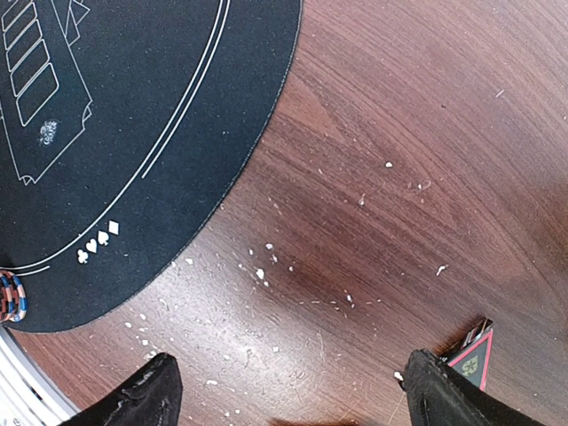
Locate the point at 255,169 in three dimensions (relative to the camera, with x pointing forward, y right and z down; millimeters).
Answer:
(159, -18, -22)

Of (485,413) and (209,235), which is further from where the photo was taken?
(209,235)

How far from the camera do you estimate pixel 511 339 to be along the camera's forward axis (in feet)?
0.497

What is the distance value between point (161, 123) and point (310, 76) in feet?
0.295

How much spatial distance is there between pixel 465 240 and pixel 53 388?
31.5 centimetres

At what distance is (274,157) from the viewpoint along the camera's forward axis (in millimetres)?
159

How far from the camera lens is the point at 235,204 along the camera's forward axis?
159mm

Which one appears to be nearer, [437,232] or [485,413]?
[485,413]

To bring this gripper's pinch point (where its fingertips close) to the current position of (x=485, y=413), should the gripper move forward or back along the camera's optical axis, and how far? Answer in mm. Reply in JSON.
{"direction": "back", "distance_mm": 43}

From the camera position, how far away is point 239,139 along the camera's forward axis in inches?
6.22

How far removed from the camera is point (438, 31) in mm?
159

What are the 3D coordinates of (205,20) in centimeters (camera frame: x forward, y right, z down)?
(16.1, -5.2, -12.0)

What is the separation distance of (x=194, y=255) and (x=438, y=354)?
0.156 metres

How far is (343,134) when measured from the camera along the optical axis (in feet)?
0.521

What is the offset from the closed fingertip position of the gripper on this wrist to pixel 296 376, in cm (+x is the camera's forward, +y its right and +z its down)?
(6.3, 0.3, 4.1)

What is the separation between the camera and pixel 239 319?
157mm

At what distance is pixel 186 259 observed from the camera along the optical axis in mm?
159

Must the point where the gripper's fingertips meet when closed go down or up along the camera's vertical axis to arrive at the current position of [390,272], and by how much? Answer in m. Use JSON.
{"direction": "up", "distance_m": 0.021}

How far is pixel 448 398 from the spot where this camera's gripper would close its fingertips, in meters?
0.051

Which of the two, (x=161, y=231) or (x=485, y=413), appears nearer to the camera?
(x=485, y=413)

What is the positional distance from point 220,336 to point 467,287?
147 millimetres

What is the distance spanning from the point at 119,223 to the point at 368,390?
178mm

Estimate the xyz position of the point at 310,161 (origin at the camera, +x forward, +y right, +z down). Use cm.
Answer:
(15.9, 1.2, -2.6)

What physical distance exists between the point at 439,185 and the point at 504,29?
0.144 m

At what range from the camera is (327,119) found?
0.159m
